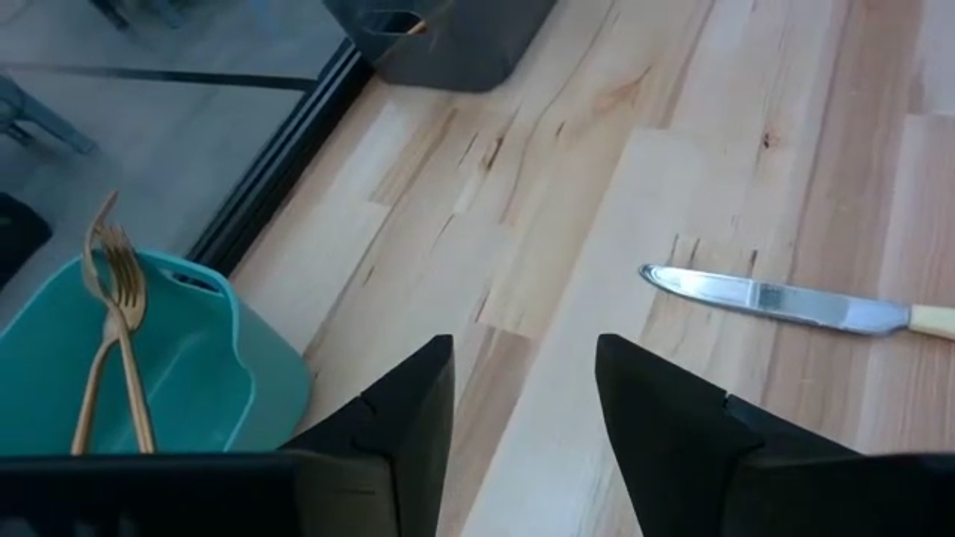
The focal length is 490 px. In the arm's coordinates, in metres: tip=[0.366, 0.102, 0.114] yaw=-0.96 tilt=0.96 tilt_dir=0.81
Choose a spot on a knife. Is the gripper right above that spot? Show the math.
Knife: at (776, 303)
Going straight down, the gripper lands at: (585, 466)
Gap right in the picture ≈ 0.093 m
Gap up in the picture ≈ 0.062 m
Picture right, in the arm's axes = (cos(yaw), sin(yaw)) = (cos(-0.96), sin(-0.96)) = (0.574, -0.819)
Picture up, in the arm's axes = (-sin(yaw), cos(yaw)) = (0.819, 0.574)
Move = gap right × picture right + gap up × picture up = 0.093 × (0.574, -0.819) + 0.062 × (0.819, 0.574) = (0.104, -0.041) m
New position = tip + move = (0.366, 0.102) + (0.104, -0.041) = (0.470, 0.061) m
Length of the move = √(0.104² + (-0.041)²) = 0.112 m
Lined up (within 0.02 m)? 0.112 ≥ 0.02, so no
